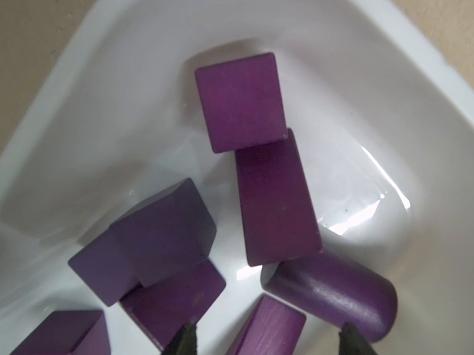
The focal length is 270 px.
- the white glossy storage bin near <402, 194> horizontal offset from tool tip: 7 centimeters to the right
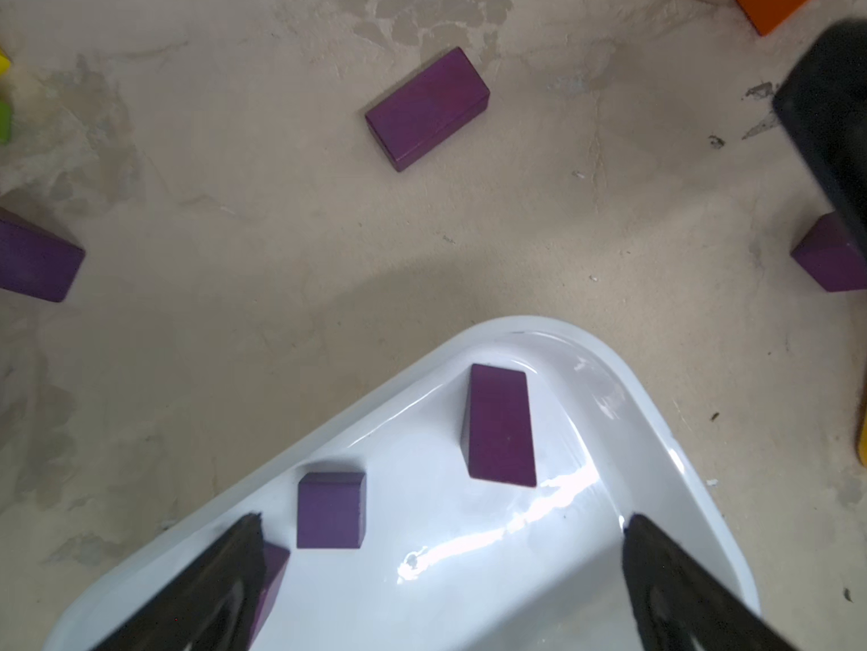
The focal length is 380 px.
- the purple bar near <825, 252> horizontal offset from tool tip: 19 centimeters to the right
